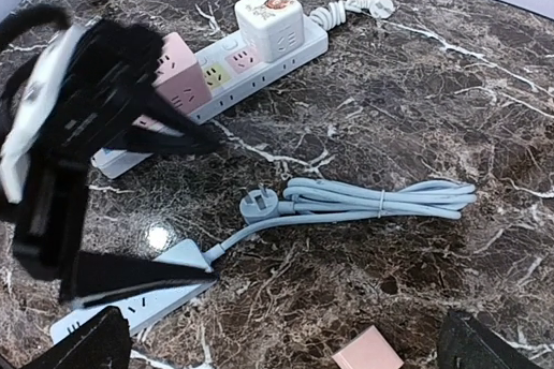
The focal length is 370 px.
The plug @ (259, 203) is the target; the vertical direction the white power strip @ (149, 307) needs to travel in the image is up.
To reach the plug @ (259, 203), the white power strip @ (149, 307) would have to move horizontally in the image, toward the right.
